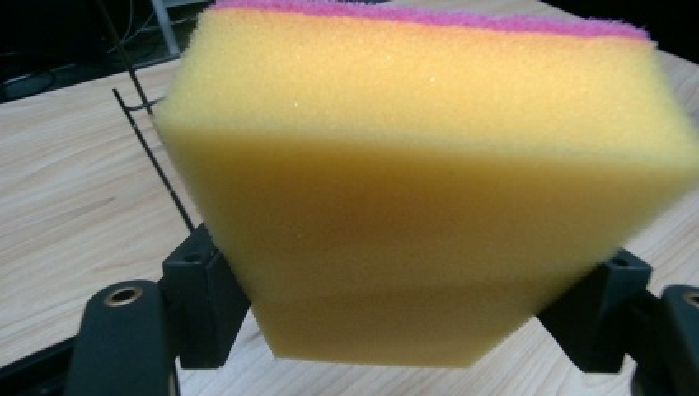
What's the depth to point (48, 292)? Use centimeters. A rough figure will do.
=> 22 centimeters
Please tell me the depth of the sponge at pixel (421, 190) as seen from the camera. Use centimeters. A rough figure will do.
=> 4 centimeters
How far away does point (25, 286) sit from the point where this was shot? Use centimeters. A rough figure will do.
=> 22 centimeters
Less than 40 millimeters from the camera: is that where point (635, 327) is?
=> no
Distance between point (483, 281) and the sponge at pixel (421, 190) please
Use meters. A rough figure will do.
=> 0.03 meters
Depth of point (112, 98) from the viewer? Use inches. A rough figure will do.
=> 14 inches
